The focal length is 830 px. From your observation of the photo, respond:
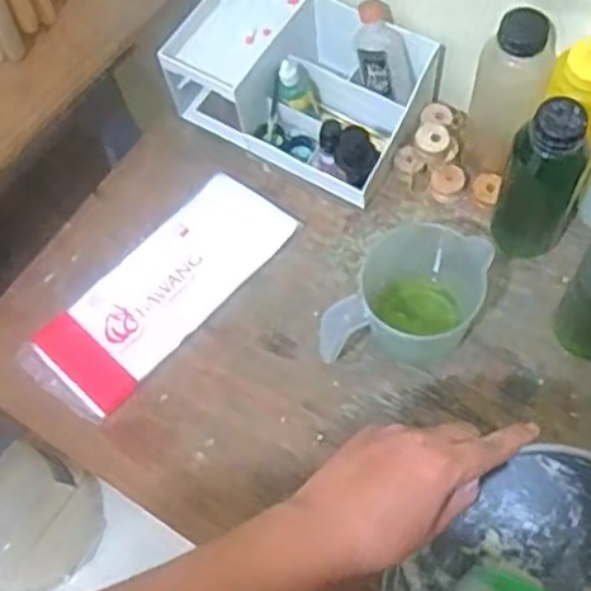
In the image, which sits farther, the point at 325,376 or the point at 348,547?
the point at 325,376

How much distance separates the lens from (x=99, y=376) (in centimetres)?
76.3

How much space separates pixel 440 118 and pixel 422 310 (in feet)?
0.67

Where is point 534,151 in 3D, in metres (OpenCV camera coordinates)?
(0.190, -0.114, 0.650)

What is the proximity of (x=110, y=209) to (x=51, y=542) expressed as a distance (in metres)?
0.81

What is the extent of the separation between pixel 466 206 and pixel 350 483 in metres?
0.38

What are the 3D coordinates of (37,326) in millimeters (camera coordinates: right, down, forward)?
(-244, 29, 802)

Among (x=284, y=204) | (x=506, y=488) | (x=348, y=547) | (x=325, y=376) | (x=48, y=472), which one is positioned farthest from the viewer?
(x=48, y=472)

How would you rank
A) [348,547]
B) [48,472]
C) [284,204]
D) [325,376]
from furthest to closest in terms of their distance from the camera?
[48,472]
[284,204]
[325,376]
[348,547]

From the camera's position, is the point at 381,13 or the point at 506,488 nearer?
the point at 506,488

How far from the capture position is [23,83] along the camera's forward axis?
0.81 m

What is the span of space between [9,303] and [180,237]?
17.5 cm

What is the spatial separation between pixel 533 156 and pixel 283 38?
292 mm

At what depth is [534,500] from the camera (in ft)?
2.14

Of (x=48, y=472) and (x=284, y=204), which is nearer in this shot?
(x=284, y=204)

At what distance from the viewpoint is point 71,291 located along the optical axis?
818 mm

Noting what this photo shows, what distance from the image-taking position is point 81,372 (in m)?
0.76

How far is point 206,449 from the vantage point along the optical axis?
73.8cm

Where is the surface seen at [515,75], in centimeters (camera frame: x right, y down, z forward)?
(18.7, -18.7, 69.5)

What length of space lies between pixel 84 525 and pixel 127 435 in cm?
78.5

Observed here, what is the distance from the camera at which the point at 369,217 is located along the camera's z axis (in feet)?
2.68

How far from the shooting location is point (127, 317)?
77.8cm

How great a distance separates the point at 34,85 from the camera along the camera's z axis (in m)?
0.80
